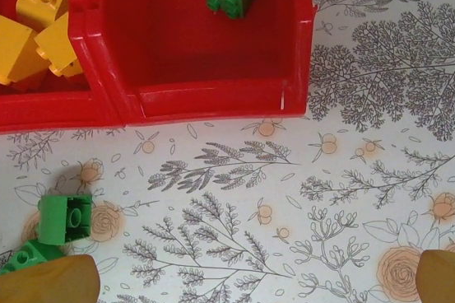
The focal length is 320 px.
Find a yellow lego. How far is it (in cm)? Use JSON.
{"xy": [55, 48], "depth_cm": 21.6}
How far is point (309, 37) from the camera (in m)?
0.17
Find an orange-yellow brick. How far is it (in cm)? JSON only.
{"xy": [15, 61], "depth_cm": 21.6}
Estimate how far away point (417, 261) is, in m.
0.23
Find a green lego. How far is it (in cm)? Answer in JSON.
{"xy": [64, 213], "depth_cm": 20.7}
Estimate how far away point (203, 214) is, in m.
0.23
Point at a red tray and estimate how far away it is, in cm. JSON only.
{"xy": [163, 60], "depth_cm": 24.5}
